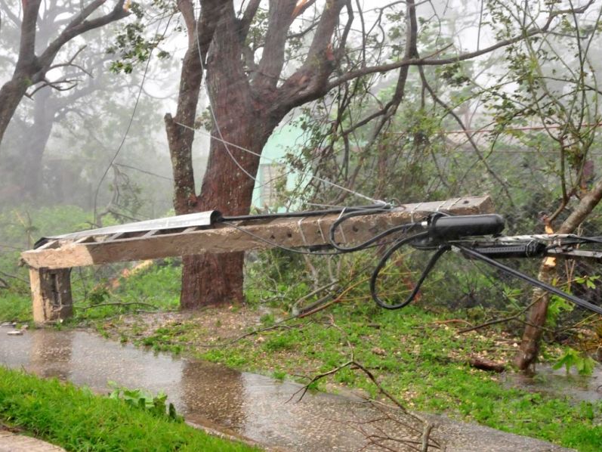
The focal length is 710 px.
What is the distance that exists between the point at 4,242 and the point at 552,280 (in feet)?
59.9

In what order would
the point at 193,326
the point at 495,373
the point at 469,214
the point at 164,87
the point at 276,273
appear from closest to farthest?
1. the point at 469,214
2. the point at 495,373
3. the point at 193,326
4. the point at 276,273
5. the point at 164,87

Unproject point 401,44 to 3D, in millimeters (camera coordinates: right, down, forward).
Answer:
(1528, -2764, 10873)

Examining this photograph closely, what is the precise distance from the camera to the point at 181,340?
26.5ft

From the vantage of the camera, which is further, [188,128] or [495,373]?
[188,128]

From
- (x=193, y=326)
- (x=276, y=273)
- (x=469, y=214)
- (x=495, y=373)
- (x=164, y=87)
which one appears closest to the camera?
(x=469, y=214)

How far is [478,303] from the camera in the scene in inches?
363

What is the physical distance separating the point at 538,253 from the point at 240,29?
7.12m

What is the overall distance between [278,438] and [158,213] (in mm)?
18455

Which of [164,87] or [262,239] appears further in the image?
[164,87]

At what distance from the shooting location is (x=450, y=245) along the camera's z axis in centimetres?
381

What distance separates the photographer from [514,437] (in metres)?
5.03

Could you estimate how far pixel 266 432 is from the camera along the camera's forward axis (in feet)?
16.6

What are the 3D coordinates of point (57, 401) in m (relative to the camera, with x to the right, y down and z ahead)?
(-1.82, 1.31, 5.31)

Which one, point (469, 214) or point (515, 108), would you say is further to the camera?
point (515, 108)

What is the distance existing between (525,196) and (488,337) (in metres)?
1.97

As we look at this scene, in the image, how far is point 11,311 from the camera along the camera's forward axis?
33.8 ft

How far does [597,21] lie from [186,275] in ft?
19.6

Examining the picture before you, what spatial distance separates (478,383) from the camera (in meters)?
6.34

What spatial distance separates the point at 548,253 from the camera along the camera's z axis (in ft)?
12.3

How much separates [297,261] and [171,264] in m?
5.59

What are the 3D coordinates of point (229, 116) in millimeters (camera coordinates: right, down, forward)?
(-964, -1476, 9566)

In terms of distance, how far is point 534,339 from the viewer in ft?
22.5
